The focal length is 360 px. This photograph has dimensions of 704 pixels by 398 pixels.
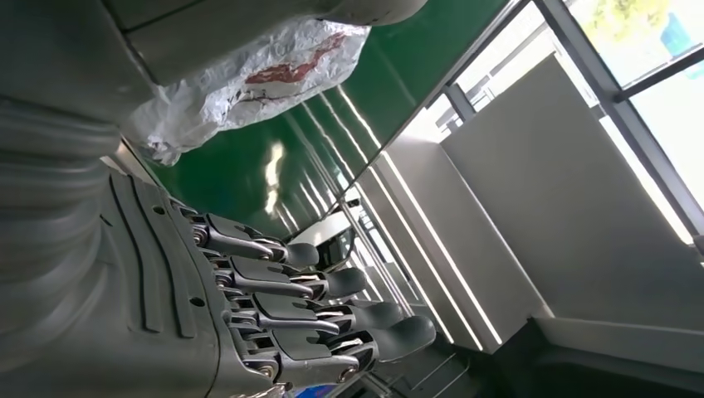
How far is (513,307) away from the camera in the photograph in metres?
3.490

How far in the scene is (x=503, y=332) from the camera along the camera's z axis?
3.457m

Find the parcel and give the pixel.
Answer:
[250, 83]

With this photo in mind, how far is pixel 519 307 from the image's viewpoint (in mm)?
3488

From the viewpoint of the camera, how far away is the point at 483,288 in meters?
3.512

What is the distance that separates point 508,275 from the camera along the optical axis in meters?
3.523

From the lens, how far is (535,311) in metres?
3.479
